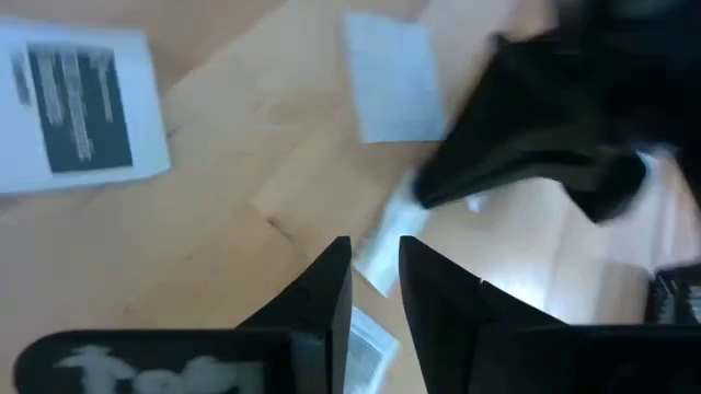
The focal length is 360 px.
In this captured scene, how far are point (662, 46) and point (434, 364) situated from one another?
5.04 inches

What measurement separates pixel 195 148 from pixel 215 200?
0.019 m

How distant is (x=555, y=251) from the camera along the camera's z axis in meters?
0.248

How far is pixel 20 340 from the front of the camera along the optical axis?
0.091 metres

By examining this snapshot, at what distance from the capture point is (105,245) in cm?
10.4

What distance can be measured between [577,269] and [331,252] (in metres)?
0.247

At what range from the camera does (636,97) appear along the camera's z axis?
12.8cm

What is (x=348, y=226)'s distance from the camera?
0.154 meters

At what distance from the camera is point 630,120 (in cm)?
13.5

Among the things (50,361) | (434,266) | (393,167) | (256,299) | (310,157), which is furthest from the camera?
(393,167)

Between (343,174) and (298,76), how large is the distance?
0.046 metres

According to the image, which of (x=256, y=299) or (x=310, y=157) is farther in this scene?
(x=310, y=157)

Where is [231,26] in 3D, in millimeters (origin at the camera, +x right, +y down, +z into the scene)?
(-45, -65, 136)

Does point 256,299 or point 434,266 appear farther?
point 256,299

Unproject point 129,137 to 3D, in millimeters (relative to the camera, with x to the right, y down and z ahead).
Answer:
(-68, -18, 110)

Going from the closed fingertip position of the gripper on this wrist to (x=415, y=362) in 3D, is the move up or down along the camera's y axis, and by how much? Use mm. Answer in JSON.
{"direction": "down", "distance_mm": 58}

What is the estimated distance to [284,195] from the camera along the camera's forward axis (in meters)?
0.139

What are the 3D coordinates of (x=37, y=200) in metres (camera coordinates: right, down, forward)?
(-0.086, 0.001, 0.097)

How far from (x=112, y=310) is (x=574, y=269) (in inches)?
11.10

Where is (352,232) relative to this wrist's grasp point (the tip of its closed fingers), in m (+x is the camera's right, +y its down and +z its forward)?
(-0.009, -0.003, 0.045)

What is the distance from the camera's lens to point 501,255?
0.693ft

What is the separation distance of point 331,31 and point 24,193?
129 millimetres

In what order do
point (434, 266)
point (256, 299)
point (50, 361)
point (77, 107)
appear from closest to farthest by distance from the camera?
point (50, 361)
point (434, 266)
point (77, 107)
point (256, 299)

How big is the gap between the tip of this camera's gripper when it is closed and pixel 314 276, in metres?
0.037

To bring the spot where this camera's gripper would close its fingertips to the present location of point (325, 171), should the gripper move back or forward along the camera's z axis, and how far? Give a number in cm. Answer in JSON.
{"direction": "forward", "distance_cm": 4.2}

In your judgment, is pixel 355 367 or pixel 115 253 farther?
pixel 355 367

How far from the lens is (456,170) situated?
16.0 centimetres
